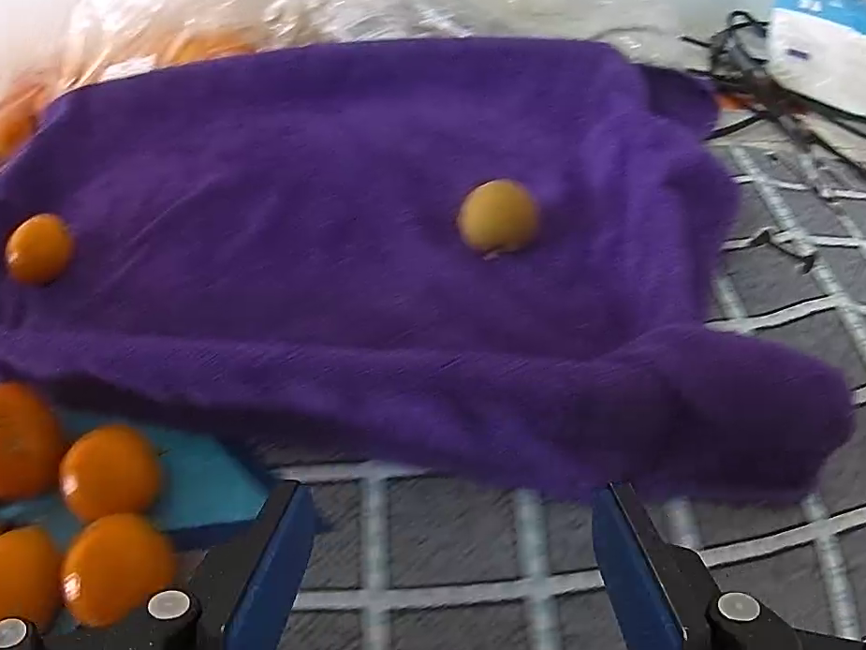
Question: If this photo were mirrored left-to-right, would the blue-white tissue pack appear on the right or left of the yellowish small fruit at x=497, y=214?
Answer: left

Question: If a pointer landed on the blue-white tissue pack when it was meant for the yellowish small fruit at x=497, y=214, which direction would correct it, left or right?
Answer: left

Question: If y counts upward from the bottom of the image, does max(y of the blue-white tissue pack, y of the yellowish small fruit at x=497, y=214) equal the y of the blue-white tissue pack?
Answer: yes

